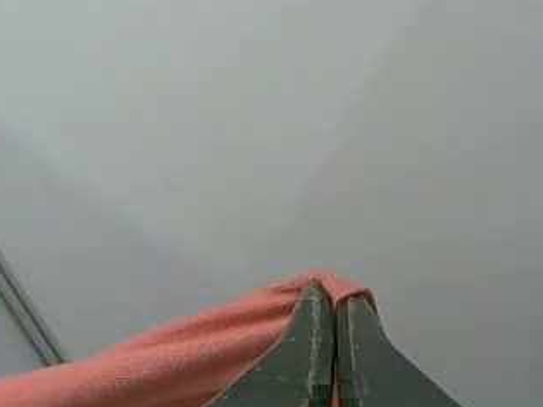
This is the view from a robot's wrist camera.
Of the point at [330, 314] and the point at [300, 49], the shallower in depth is the point at [330, 314].
Comparing how far the point at [493, 268] and the point at [216, 273] are from the camera, the nearer is the point at [493, 268].
The estimated depth of the point at [292, 399] from the camera is 8.5 centimetres.
The distance between the lens and the point at [23, 99] is 99.9 centimetres.
The depth of the point at [78, 71] is 94.8 centimetres.
From the point at [78, 71] to the point at [493, 268] it is 62.1 centimetres.
